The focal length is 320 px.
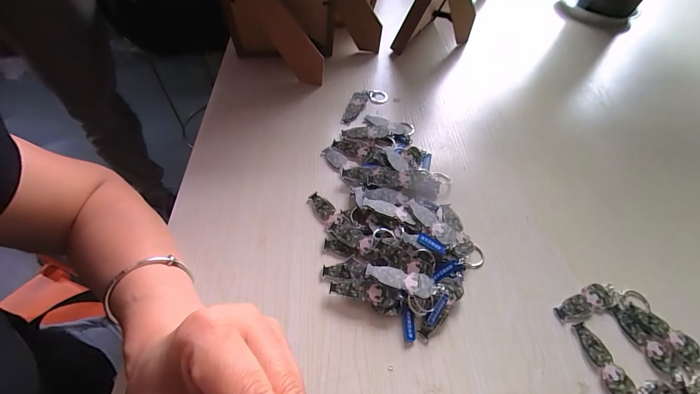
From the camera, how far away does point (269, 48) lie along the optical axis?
44.9 centimetres

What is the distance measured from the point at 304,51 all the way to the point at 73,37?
2.101ft

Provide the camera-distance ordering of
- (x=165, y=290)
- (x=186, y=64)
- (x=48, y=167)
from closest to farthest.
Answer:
1. (x=165, y=290)
2. (x=48, y=167)
3. (x=186, y=64)

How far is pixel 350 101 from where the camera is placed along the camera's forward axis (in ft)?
1.458

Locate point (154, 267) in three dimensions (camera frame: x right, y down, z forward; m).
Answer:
(-0.140, 0.051, 0.232)

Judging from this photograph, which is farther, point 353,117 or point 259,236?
point 353,117

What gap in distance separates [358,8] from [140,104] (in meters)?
1.202

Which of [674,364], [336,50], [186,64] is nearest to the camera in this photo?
[674,364]

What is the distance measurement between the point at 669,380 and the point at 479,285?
0.158 metres

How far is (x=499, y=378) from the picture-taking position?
0.850 feet

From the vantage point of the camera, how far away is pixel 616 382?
25.8 cm

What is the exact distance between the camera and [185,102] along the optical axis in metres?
1.275

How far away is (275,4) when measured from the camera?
1.285 feet

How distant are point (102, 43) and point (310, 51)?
63.3cm

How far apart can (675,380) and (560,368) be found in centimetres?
9.2

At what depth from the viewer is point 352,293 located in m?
0.283

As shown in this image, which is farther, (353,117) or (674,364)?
(353,117)

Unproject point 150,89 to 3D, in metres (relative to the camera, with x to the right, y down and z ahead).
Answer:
(-0.780, -0.420, 1.262)

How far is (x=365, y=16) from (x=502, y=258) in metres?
0.403

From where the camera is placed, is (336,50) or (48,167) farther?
(336,50)

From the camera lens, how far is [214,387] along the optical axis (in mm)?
122

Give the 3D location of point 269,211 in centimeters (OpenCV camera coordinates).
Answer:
(-8.6, 1.6, 34.7)

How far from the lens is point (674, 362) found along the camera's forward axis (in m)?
0.270
